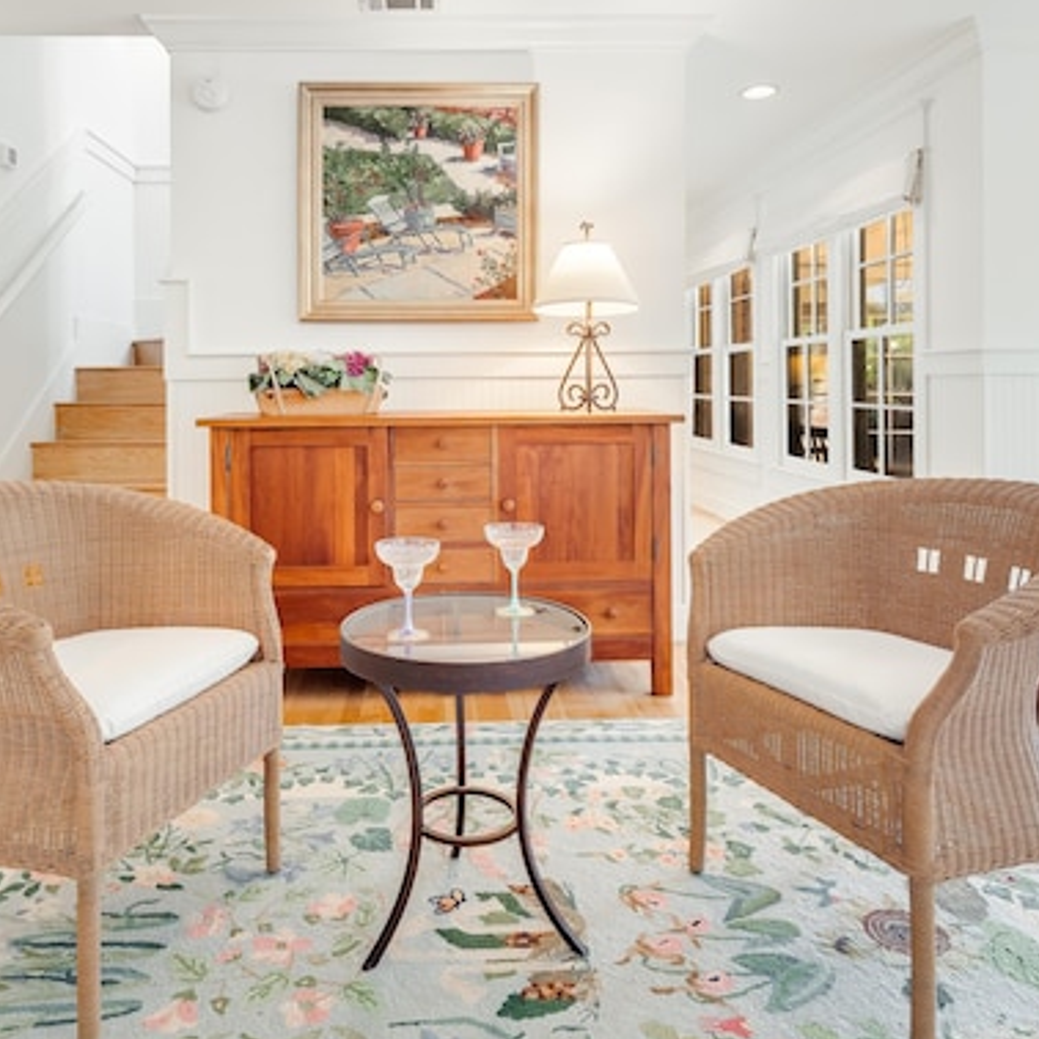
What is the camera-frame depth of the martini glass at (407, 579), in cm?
195.8
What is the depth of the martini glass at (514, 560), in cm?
204.9
